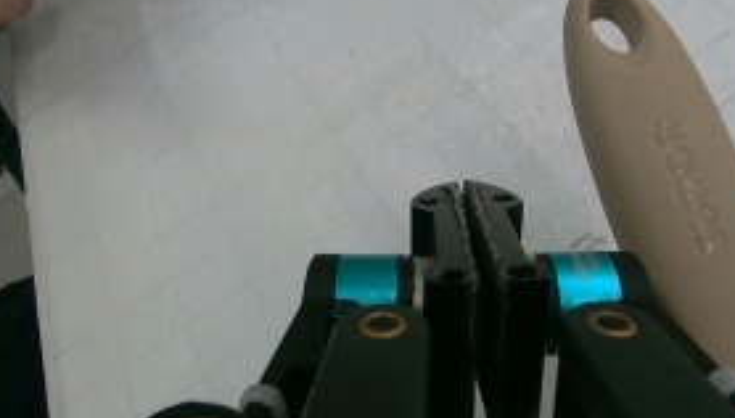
Query: Estimate the distance from the camera to the spot at (199, 141).
Result: 22.8 cm
Query: Tell me the distance between the spot at (429, 22) and the spot at (522, 160).
Result: 7.8 cm
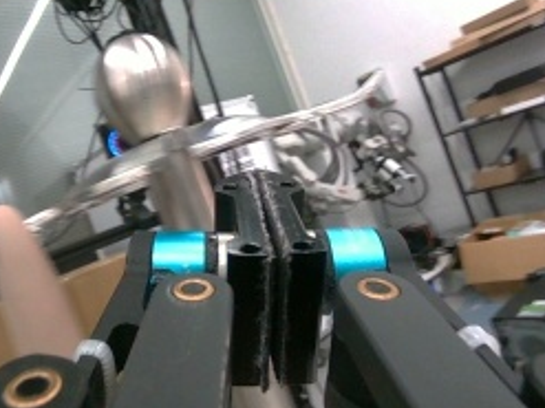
Query: Estimate the distance from the camera to the spot at (393, 93).
Result: 322.3 cm
Query: Tell me the distance between the spot at (393, 12) and the spot at (314, 173).
Result: 118.8 cm
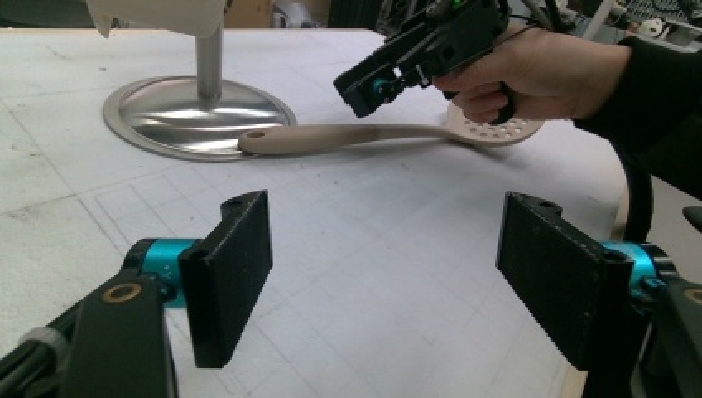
Query: Estimate the distance from the camera to the spot at (338, 237).
Result: 22.2 cm
Query: Tell me the distance between the spot at (300, 208) and the spot at (338, 237).
Result: 3.4 cm
